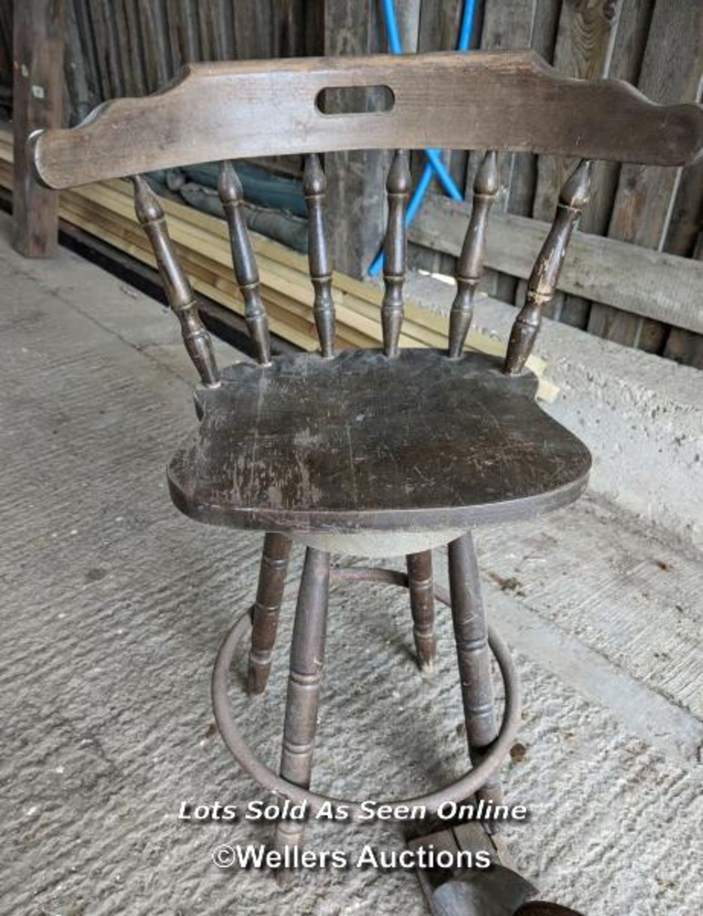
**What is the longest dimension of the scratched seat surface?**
The overall length of the scratched seat surface works out to 0.48 m.

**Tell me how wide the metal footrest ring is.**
Measured across, the metal footrest ring comes to 0.40 m.

